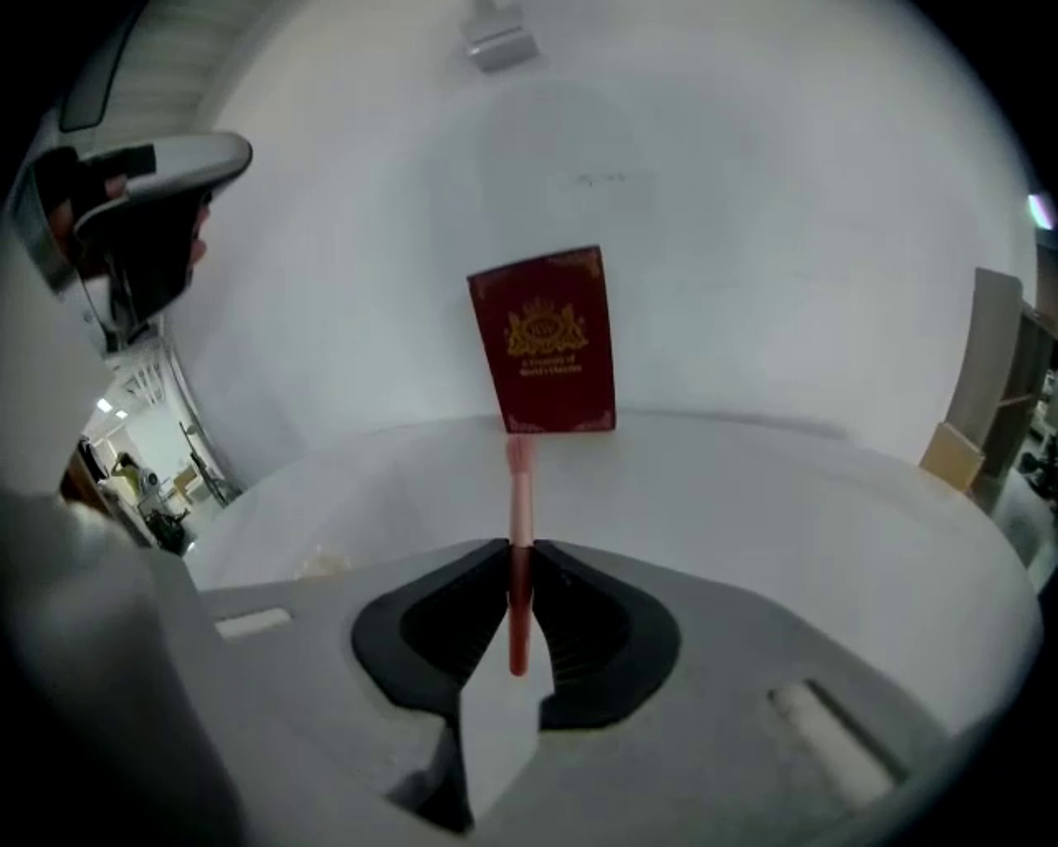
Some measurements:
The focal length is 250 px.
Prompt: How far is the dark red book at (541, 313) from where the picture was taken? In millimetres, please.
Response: 258 mm.

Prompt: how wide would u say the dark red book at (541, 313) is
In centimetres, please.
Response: 14.3 cm.

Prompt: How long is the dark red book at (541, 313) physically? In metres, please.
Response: 0.203 m.

